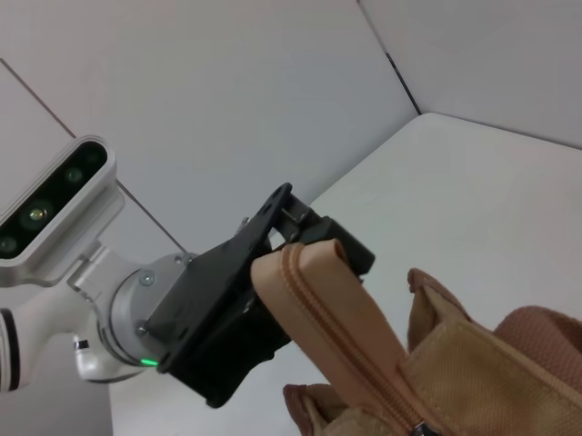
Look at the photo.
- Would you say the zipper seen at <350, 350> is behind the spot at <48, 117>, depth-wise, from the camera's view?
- No.
